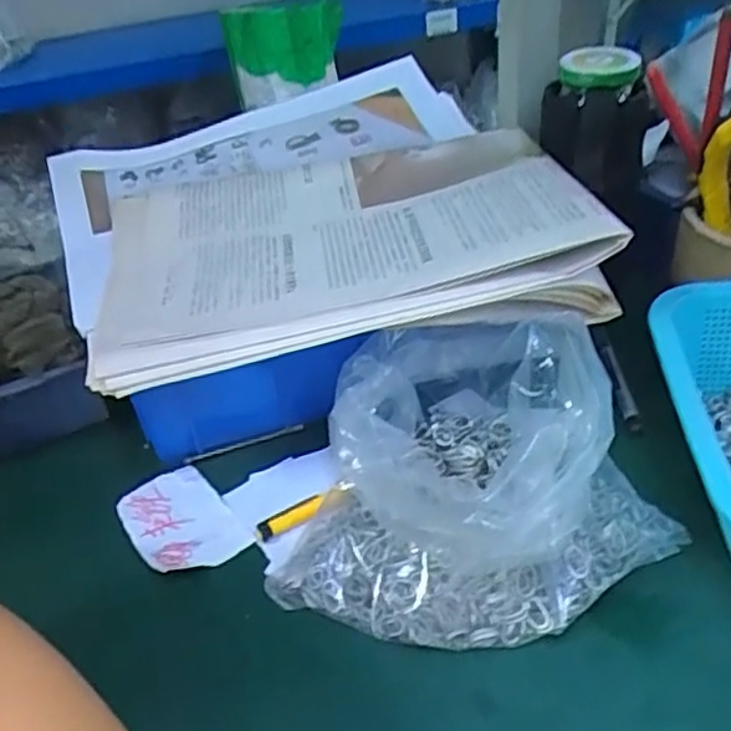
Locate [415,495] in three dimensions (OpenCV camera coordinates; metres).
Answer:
(0.022, 0.057, 0.330)

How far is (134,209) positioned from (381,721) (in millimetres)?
370

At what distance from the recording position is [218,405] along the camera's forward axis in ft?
1.609

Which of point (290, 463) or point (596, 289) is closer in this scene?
point (596, 289)

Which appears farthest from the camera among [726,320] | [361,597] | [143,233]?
[143,233]

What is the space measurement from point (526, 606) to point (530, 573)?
1.5cm

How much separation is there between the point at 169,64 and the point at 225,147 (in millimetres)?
2115

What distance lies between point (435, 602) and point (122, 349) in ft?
0.651

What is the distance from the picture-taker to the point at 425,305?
0.383 metres

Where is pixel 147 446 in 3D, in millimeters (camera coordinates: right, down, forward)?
(-139, 52, 481)

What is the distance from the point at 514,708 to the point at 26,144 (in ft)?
8.328

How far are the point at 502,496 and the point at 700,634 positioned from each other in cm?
12.6

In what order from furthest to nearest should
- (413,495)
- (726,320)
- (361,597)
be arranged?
(726,320) > (361,597) > (413,495)

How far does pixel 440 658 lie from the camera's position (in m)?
0.349

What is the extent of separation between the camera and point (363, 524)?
15.44 inches

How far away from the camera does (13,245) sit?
7.448 ft

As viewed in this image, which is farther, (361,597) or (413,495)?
(361,597)

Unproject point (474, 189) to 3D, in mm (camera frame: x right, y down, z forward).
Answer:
(65, -106, 454)

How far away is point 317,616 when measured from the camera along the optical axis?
14.66 inches

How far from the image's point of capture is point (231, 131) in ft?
1.947

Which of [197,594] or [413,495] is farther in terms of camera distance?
[197,594]

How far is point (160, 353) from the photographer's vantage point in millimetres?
380

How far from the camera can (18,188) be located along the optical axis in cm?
255.6
